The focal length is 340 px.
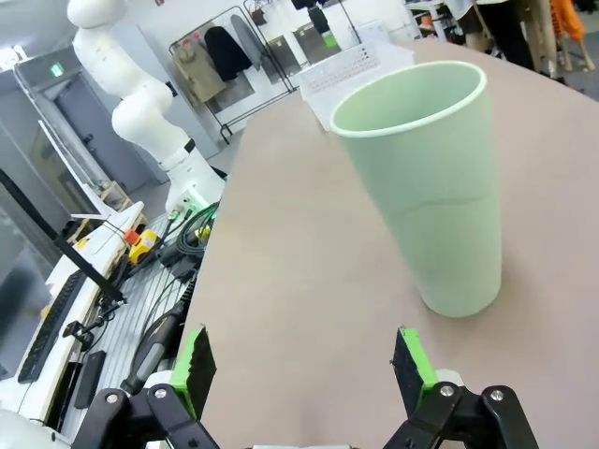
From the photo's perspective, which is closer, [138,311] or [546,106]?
[546,106]

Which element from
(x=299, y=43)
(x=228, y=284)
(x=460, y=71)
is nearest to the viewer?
(x=460, y=71)

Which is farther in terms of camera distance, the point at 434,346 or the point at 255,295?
the point at 255,295

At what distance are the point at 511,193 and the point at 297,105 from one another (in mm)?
649

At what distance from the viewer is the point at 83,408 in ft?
1.823

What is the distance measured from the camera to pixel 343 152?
50.3 centimetres

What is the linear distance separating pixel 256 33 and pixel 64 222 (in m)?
2.835

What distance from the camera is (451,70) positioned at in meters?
0.165

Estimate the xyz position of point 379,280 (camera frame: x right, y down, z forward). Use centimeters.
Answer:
(6.9, 3.7, 29.0)

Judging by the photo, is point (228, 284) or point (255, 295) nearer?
point (255, 295)

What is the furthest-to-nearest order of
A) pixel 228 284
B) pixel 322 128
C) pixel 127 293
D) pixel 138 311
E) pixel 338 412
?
pixel 127 293 > pixel 138 311 > pixel 322 128 > pixel 228 284 > pixel 338 412

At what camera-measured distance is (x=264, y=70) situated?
11.838 ft

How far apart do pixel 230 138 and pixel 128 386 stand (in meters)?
3.937

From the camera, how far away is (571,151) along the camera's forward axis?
0.897 ft

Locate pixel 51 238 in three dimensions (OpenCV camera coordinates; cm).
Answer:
(-47.2, 0.1, 52.7)

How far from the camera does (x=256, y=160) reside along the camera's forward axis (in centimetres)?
64.8

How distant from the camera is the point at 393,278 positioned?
0.285 meters

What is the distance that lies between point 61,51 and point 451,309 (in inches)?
191.56

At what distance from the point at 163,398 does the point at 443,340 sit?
196mm

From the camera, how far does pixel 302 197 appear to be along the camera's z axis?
1.503 ft

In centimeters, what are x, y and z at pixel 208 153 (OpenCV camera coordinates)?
(-109.1, -99.4, 385.9)

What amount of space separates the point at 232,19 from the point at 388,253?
384.4cm

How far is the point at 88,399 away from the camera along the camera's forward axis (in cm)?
55.8
